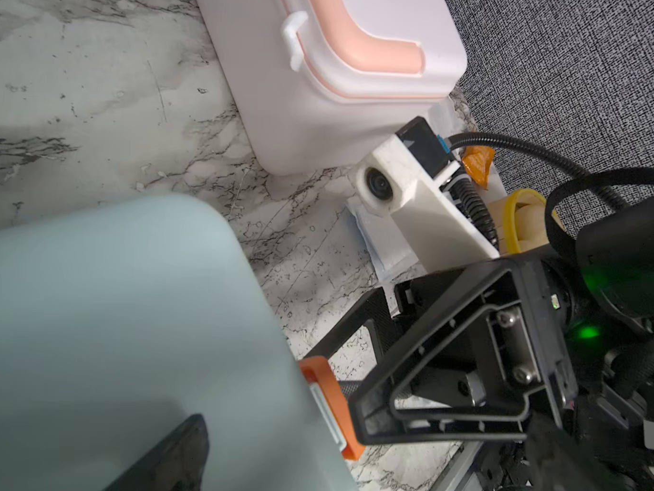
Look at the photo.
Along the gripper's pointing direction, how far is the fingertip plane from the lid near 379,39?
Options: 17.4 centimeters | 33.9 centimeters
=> 17.4 centimeters
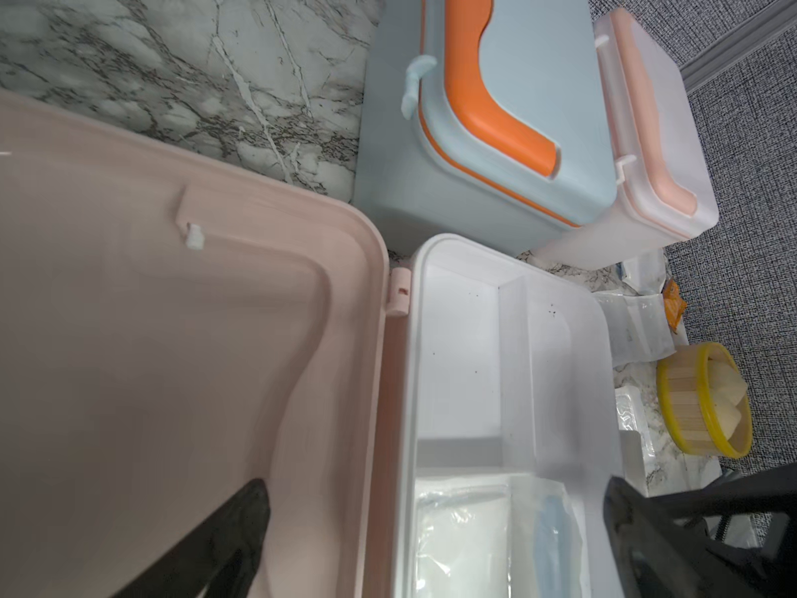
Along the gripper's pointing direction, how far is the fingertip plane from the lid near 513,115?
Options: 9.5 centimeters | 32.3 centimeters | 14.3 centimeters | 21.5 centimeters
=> 14.3 centimeters
